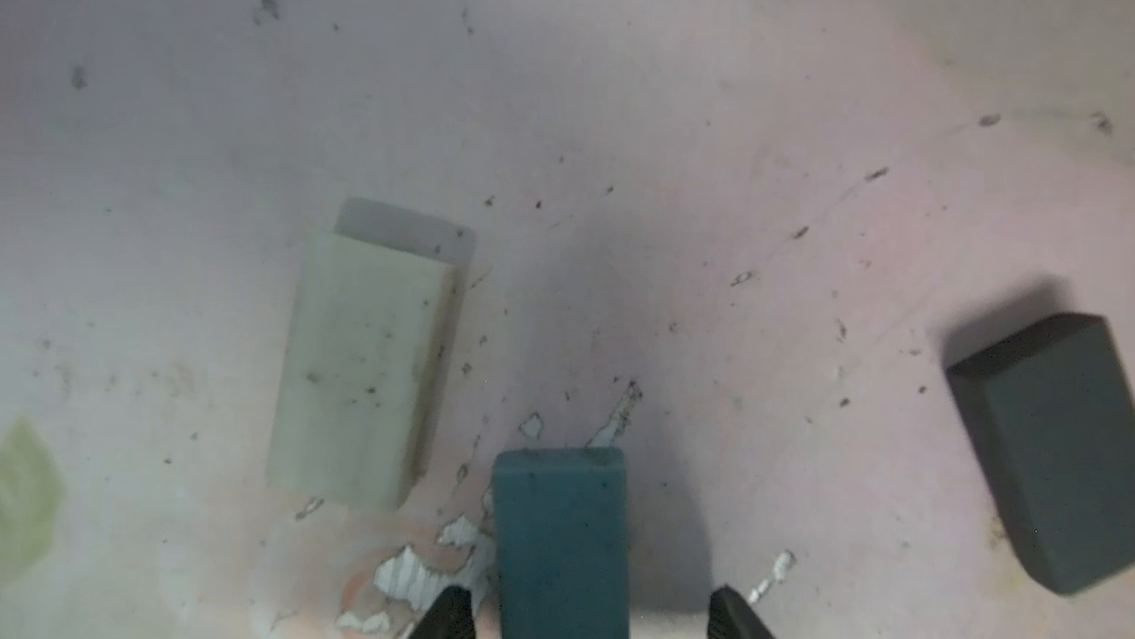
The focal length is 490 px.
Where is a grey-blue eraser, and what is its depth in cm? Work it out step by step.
Position in the image: (560, 493)
Endpoints: (500, 577), (627, 573)
Apparent size = sqrt((627 - 500)**2 + (577 - 573)**2) = 127 px
Physical size ~ 2.4 cm
Distance from the camera = focal length * physical size / apparent size = 490 * 2.4 / 127 = 9.3 cm
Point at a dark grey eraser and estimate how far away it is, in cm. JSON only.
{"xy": [1045, 407], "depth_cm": 9.0}
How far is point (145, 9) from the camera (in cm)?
9.0
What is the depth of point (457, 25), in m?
0.090
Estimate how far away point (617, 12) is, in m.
0.090
